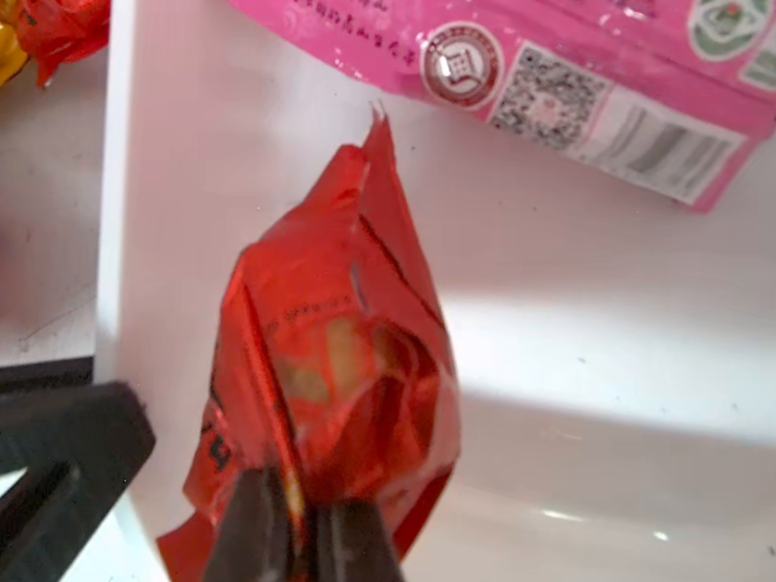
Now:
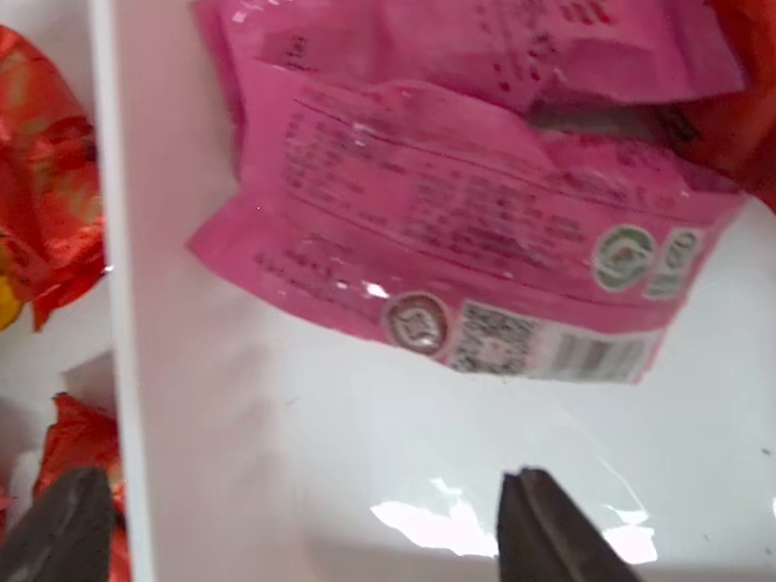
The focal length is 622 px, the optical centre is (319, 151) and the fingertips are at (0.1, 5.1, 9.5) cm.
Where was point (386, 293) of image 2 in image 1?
[430, 22]
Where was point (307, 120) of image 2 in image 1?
out of view
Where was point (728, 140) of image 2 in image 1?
out of view
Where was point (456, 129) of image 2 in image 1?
out of view
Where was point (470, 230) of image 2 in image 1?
out of view
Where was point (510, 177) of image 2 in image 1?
out of view
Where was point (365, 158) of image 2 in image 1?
out of view
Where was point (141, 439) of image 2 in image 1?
[124, 157]
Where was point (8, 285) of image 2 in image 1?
[16, 35]
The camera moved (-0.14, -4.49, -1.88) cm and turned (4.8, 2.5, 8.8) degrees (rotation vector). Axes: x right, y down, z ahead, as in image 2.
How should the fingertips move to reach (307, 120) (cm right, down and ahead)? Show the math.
Same point in image 1: out of view, so can't triangulate
Depth ≈ 15.1 cm
Right of the camera = (x - centre x) * depth / focal length = (307 - 319) * 15.1 / 622 = -0.3 cm
Down from the camera = (y - centre y) * depth / focal length = (120 - 151) * 15.1 / 622 = -0.8 cm
From the fingertips = (right, down, depth) - fingertips = (-0.3, -0.8, 15.1) - (0.1, 5.1, 9.5) = (-0.4, -5.9, 5.6) cm
If I closed now, would that point be between the fingertips? no
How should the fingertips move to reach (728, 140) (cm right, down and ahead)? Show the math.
Same point in image 1: out of view, so can't triangulate
Depth ≈ 13.8 cm
Right of the camera = (x - centre x) * depth / focal length = (728 - 319) * 13.8 / 622 = 9.1 cm
Down from the camera = (y - centre y) * depth / focal length = (140 - 151) * 13.8 / 622 = -0.2 cm
From the fingertips = (right, down, depth) - fingertips = (9.1, -0.2, 13.8) - (0.1, 5.1, 9.5) = (9.0, -5.3, 4.3) cm
If I closed now, would that point be between the fingertips? no
